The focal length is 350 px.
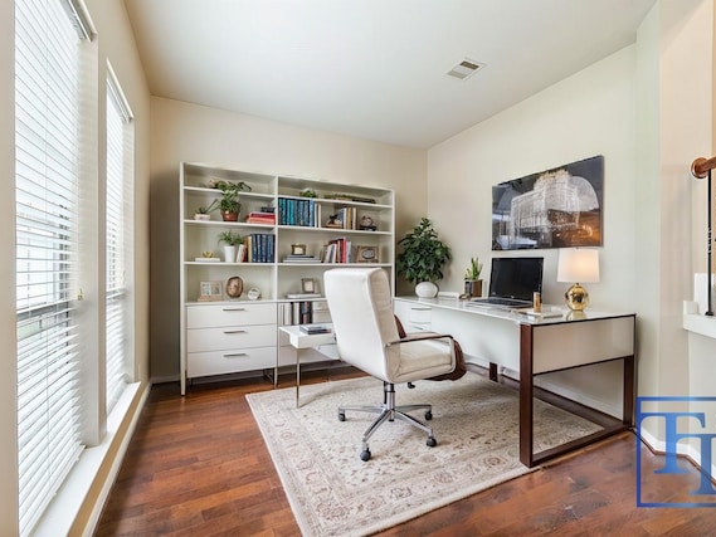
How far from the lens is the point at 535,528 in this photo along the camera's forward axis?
55.9 inches

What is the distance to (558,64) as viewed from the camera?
2.58m

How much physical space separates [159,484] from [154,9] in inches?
104

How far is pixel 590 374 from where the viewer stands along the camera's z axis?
260 cm

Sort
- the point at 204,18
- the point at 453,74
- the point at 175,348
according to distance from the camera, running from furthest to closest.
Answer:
the point at 175,348, the point at 453,74, the point at 204,18

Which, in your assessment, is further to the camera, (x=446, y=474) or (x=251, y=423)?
(x=251, y=423)

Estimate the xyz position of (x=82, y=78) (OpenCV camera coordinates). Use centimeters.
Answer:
(-121, -84, 161)

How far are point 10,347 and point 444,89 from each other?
312cm

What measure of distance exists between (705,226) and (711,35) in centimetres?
113

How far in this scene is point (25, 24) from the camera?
3.79 feet

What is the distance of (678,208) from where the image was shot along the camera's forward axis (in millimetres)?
1993

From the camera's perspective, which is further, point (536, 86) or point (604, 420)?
point (536, 86)

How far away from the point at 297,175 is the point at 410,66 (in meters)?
1.56

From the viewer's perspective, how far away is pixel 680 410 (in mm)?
1979

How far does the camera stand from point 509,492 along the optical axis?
5.43 ft

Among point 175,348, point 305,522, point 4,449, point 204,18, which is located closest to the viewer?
point 4,449

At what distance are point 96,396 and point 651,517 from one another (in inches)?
98.2

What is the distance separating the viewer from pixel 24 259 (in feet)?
3.71

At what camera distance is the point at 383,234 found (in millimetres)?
3906

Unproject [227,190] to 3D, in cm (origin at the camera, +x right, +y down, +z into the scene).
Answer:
(-117, -70, 324)

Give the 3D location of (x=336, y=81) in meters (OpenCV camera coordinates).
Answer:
(-0.17, -1.52, 2.88)

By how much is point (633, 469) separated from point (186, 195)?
151 inches

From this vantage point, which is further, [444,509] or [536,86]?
[536,86]
